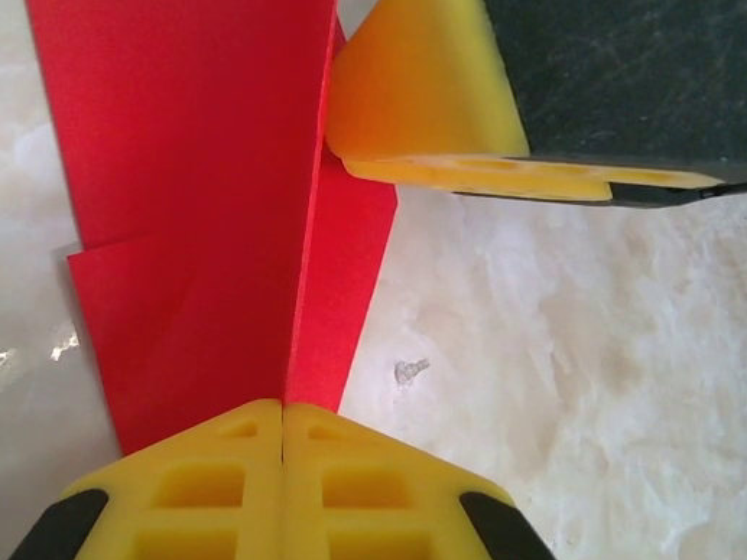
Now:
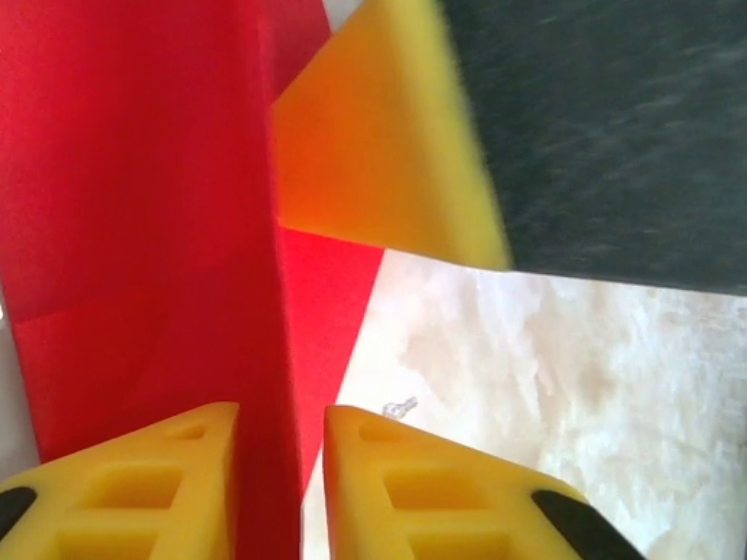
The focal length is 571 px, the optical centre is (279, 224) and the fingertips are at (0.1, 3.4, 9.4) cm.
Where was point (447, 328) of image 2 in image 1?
[458, 302]
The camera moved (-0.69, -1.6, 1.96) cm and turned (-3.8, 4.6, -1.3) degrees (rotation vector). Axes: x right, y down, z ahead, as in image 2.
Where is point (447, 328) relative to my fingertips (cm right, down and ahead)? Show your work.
In image 1: (458, 302)
Lens distortion: small
Without the rotation = (458, 302) rotated by (3.8, -4.6, 1.3) degrees = (406, 266)
Shift in y = 266 - 328 = -62 px
Pixels from centre = 266 - 224 = 42 px
Depth = (focal length * move down - pixels from centre * move ahead) / shift = (571 * (-1.6) - 42 * 1.96) / (-62) = (-913.6 - 82.32) / (-62) = -995.92 / (-62) = 16.1 cm
Right of the camera = (x - centre x) * depth / focal length = (447 - 279) * 16.1 / 571 = 4.7 cm
Down from the camera = (y - centre y) * depth / focal length = (328 - 224) * 16.1 / 571 = 2.9 cm
Offset = (right, down, depth) - fingertips = (4.7, 2.9, 16.1) - (0.1, 3.4, 9.4) = (4.6, -0.5, 6.7) cm
Between the fingers? no
